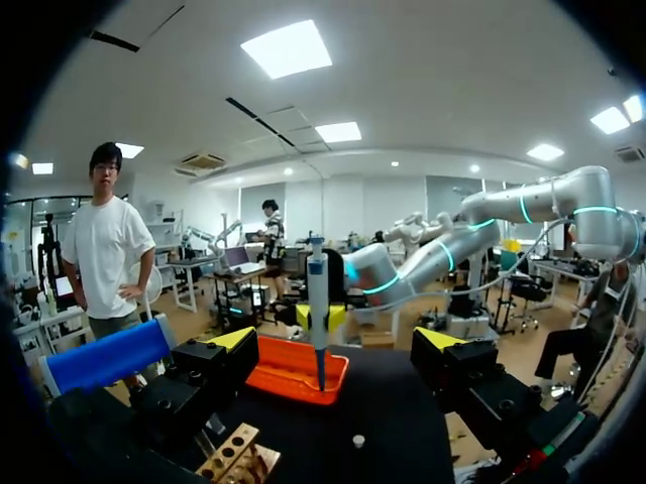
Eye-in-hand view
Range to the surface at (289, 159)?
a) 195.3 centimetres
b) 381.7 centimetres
b)
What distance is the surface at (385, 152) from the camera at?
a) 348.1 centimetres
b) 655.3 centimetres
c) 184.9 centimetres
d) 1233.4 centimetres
a)
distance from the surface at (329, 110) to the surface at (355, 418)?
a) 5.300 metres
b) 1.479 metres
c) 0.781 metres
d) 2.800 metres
d)
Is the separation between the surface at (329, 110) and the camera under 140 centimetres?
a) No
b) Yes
a)
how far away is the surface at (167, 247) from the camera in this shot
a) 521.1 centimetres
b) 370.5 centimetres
b)
